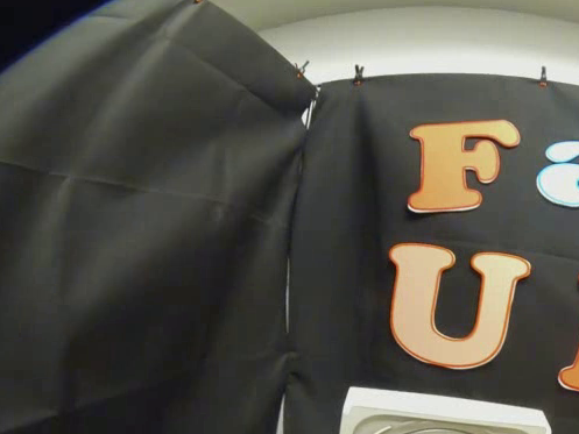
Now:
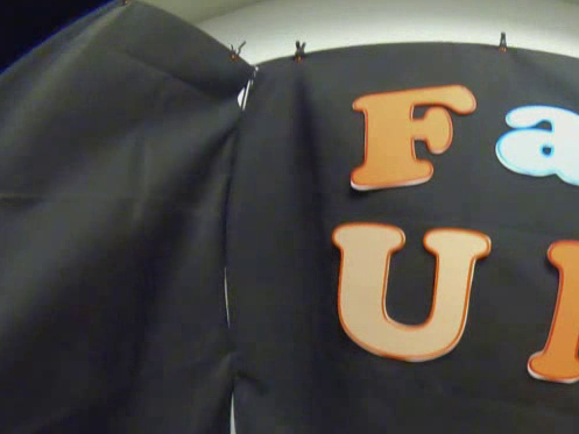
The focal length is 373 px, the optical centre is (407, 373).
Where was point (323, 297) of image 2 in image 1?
[376, 308]
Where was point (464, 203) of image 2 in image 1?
[507, 228]
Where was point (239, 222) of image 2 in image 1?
[304, 235]
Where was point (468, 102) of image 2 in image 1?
[513, 136]
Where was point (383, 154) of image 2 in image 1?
[438, 181]
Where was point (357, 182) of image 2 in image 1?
[413, 205]
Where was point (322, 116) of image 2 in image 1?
[380, 140]
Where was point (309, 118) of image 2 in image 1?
[368, 140]
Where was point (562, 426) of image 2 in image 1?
out of view
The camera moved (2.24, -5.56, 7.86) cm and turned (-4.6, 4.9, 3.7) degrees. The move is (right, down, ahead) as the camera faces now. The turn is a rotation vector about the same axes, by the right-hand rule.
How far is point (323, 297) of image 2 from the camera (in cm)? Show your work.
Match in image 1: (376, 308)
Lens distortion: too large to triangulate
Estimated depth: about 77.0 cm
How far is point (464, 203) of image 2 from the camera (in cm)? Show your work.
Match in image 1: (507, 228)
Lens distortion: too large to triangulate
Estimated depth: about 62.9 cm
